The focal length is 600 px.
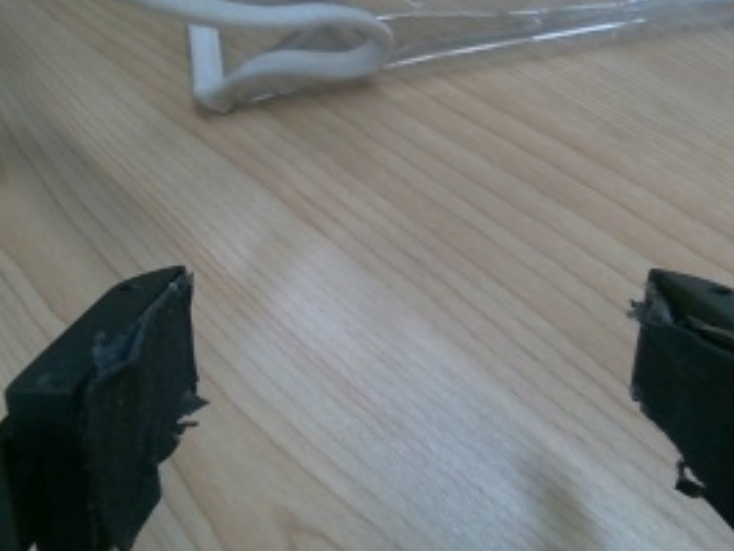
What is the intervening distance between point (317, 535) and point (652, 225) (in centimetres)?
11.8

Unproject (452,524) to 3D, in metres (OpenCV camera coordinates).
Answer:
(0.018, 0.051, 0.125)

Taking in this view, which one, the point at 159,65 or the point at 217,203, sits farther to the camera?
the point at 159,65

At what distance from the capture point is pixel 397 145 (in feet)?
0.615

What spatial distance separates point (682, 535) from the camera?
0.121 m

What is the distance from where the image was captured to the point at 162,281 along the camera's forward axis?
0.089 meters

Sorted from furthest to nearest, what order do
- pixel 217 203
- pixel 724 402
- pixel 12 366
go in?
pixel 217 203 > pixel 12 366 > pixel 724 402

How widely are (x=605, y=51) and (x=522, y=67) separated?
0.031m

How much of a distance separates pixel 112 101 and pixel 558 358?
168 millimetres

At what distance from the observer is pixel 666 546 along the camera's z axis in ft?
0.395

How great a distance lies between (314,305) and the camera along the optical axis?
156mm

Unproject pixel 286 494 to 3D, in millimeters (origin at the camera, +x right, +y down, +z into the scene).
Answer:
(-17, 47, 130)

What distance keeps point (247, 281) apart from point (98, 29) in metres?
0.141

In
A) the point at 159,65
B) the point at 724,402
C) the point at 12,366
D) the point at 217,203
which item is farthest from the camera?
the point at 159,65

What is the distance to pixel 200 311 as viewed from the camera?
15.7 centimetres

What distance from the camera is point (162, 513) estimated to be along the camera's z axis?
12.9 centimetres

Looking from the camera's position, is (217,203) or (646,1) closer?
(217,203)

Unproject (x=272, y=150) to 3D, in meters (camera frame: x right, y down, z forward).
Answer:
(-0.030, -0.039, 0.189)

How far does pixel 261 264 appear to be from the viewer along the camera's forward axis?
0.165 m

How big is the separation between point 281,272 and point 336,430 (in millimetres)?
47

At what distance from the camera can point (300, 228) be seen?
17.1cm

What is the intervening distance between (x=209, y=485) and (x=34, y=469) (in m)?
0.072

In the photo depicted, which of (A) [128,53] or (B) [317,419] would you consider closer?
(B) [317,419]
